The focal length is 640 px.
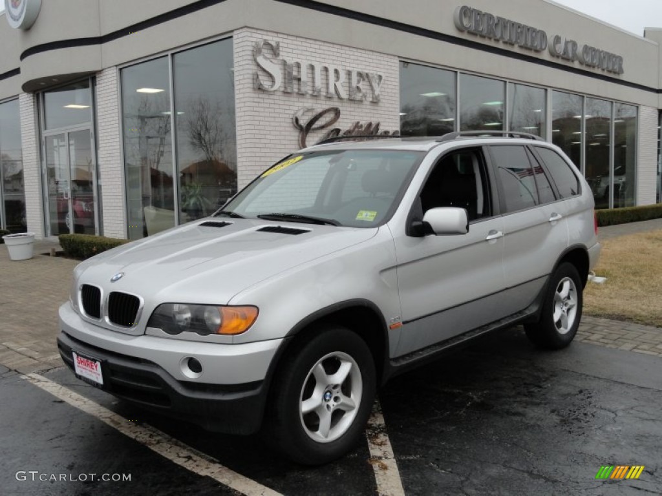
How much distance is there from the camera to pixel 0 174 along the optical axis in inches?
690

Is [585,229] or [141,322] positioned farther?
[585,229]

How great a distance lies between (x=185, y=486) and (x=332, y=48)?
8986mm

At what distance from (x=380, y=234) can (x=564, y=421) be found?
1.70m

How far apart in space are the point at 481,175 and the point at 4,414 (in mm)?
3748

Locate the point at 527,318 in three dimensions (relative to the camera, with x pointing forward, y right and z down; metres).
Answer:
(5.02, 1.53, 0.55)

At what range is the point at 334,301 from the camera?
132 inches

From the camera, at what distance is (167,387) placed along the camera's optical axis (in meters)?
3.10

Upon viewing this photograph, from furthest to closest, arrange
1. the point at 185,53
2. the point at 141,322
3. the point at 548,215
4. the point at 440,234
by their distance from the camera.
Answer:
the point at 185,53, the point at 548,215, the point at 440,234, the point at 141,322

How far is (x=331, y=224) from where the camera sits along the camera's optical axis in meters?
3.99

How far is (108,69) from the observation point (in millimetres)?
12719

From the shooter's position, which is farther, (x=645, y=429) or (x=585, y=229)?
(x=585, y=229)

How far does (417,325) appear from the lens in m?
3.92

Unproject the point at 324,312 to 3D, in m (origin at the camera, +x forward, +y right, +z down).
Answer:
(3.30, -0.03, 0.33)

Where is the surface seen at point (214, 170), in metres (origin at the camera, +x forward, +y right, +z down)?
(10.80, -1.96, -1.30)

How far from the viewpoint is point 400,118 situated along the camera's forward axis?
494 inches

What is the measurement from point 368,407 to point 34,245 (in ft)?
42.7

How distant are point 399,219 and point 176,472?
1.91m

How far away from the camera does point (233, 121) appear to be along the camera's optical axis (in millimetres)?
10367

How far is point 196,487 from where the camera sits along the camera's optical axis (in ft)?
10.7

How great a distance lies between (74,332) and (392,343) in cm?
182

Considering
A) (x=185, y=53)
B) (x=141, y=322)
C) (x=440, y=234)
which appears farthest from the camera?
(x=185, y=53)

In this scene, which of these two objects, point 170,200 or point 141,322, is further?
point 170,200
